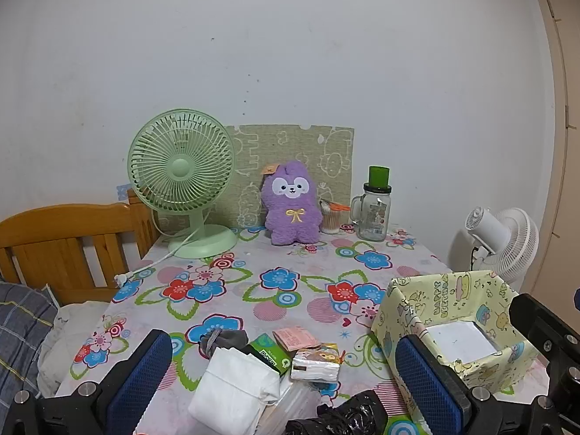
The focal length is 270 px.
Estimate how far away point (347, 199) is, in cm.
77.8
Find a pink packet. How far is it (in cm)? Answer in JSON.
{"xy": [295, 337], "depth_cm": 33.0}
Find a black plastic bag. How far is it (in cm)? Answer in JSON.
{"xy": [358, 418], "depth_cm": 22.1}
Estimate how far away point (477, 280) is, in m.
0.331
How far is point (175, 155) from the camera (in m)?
0.457
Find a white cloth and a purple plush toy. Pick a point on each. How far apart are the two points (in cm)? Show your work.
White cloth: pixel (236, 386), depth ≈ 24.0 cm
Purple plush toy: pixel (288, 194), depth ≈ 64.5 cm
Gap across the image ≈ 28.2 cm
Depth gap = 64.5 − 24.0 = 40.5 cm
Straight-line distance = √(gap across the image² + depth gap²) = √(28.2² + 40.5²) = 49.4 cm
